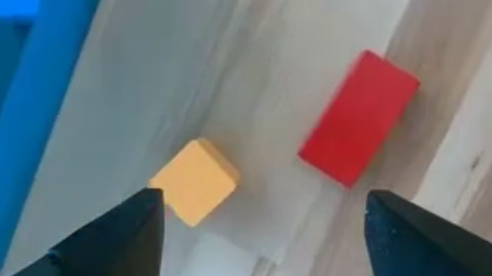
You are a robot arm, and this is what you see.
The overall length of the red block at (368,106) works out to 59 mm.
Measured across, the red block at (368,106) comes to 29 mm.
